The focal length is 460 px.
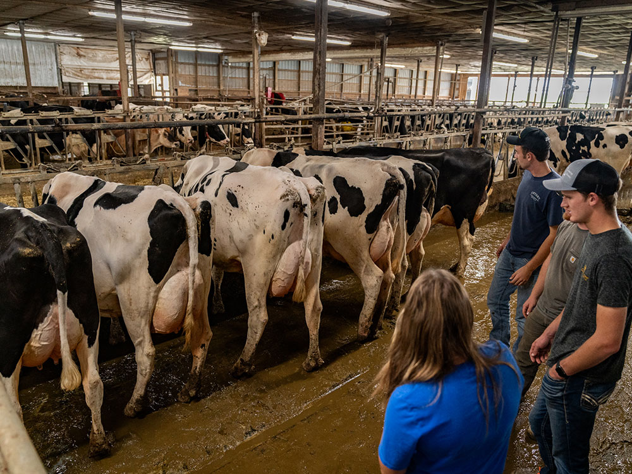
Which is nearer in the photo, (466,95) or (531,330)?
(531,330)

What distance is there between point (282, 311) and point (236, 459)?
2.30 metres

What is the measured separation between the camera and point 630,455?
10.4ft

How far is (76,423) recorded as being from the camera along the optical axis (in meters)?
3.39

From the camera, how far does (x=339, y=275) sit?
6484 millimetres

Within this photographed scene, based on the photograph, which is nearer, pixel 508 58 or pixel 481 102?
pixel 481 102

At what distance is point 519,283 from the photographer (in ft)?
11.7

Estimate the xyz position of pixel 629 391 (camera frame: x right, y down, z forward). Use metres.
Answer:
(2.65, 1.31, 3.87)

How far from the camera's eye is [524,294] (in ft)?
12.0

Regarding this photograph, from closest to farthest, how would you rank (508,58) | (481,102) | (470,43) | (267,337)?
1. (267,337)
2. (481,102)
3. (470,43)
4. (508,58)

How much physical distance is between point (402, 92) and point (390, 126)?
21437 millimetres

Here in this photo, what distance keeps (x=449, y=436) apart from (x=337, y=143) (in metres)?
7.12

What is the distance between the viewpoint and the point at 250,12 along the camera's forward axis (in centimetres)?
1168

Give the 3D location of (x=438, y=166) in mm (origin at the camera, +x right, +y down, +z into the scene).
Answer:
(1728, -996, 6453)

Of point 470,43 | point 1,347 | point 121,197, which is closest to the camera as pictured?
point 1,347

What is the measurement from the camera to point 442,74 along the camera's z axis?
3972cm

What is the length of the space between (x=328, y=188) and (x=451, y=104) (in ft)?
63.2

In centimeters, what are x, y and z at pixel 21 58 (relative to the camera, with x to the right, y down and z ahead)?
(-1327, -805, 2059)

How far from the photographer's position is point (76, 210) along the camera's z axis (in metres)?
3.59

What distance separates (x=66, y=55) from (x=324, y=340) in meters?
22.6

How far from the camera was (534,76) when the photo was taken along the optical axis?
1442 inches

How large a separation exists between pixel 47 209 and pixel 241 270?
1.82 meters

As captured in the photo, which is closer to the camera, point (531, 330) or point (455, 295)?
point (455, 295)
